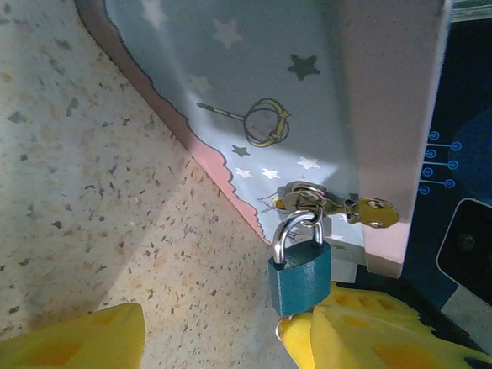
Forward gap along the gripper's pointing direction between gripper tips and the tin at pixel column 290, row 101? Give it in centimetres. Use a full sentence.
The forward distance from the fingertips along the gripper's axis to the tin at pixel column 290, row 101 is 1.2cm.
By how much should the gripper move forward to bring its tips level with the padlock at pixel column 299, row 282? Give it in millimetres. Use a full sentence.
The fingertips would come level with the padlock at pixel column 299, row 282 after a forward move of 27mm.
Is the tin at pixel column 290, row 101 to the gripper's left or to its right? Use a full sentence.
With the gripper as reference, the tin at pixel column 290, row 101 sits to the right.
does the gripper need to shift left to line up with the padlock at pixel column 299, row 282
no
